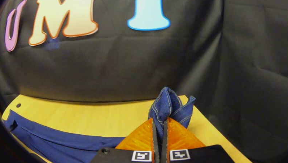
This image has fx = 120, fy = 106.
The camera sees point 120,129 at a depth of 35.0 cm.
Looking through the camera, point 181,62 is about 49.9 cm away.
Checking point 251,104 against point 129,8, the farther from the camera turns out to be point 251,104.
Between point 72,128 and point 77,108, the more distant from the lens is point 77,108.
The distance between the camera and point 256,85 comes out to 36.6 cm.
